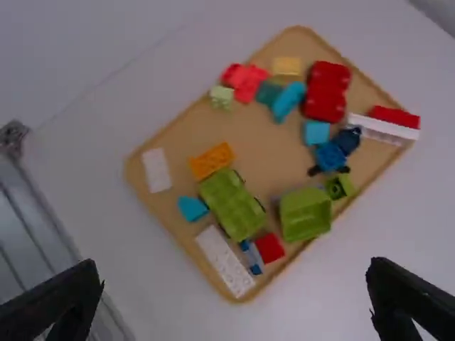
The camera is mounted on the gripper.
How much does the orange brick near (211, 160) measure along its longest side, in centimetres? Estimated 6.4 cm.
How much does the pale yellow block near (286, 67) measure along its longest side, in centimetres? Estimated 4.8 cm.
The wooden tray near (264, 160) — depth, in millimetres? Around 411 mm.
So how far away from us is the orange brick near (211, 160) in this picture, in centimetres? 39.1 cm.
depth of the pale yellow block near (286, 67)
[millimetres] Its depth is about 430 mm.
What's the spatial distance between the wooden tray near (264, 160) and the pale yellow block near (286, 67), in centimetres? It's about 15.0 cm.
